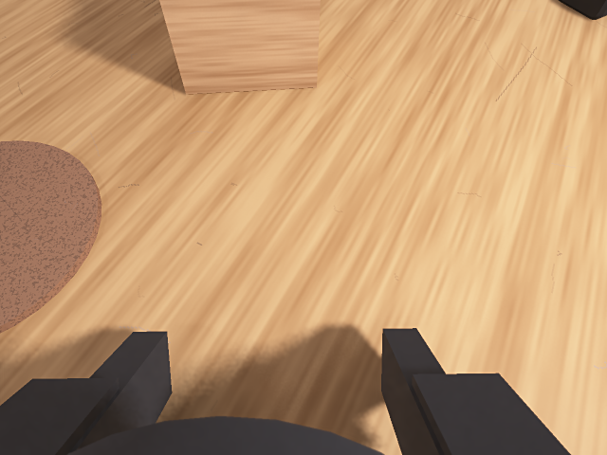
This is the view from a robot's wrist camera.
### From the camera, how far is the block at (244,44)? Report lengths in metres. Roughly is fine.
~0.20 m

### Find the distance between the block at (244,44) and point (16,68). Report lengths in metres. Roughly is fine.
~0.14 m

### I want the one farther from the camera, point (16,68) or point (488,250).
Point (16,68)

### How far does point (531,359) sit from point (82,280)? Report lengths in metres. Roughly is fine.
~0.17 m

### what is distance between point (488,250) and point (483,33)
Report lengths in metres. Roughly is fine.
~0.16 m

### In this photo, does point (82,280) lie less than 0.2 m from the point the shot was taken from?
Yes

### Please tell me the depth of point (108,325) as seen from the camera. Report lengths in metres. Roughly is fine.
~0.15 m

